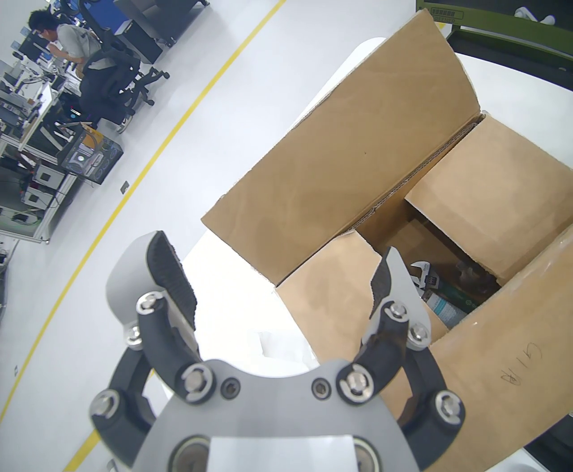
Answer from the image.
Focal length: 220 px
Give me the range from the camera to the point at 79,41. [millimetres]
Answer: 1710 millimetres.
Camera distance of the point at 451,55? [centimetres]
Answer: 17.9 centimetres.
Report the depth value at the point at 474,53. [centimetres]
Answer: 83.8 centimetres.
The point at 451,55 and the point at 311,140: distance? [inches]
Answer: 5.9 inches.
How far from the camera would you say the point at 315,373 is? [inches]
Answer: 2.4 inches.
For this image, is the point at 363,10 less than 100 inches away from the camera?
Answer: Yes.
